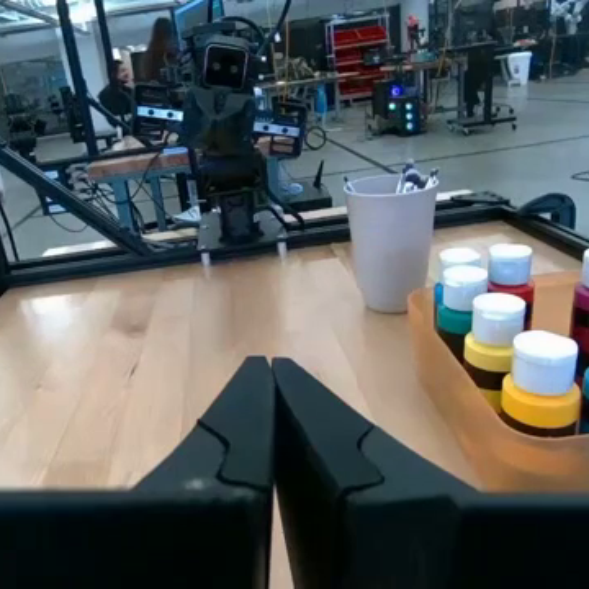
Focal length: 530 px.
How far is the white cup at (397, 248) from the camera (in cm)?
53.4
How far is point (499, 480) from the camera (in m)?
0.28
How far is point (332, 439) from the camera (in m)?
0.07
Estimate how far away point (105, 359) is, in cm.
52.3
